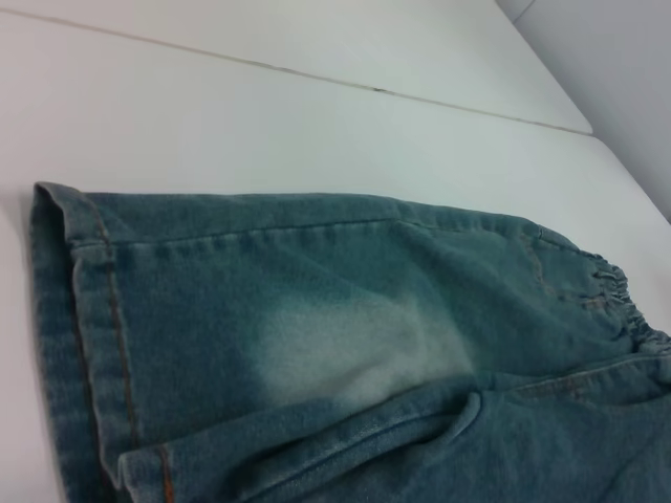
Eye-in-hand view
Of the spot at x=424, y=124 and the spot at x=269, y=153, which one is farther from the camera?
The spot at x=424, y=124 is further.

Of the spot at x=494, y=326 and the spot at x=651, y=282, which one is farther from the camera?
The spot at x=651, y=282 is further.

Of the spot at x=376, y=279 and the spot at x=668, y=397, which one is farther from the camera?
The spot at x=668, y=397 is further.

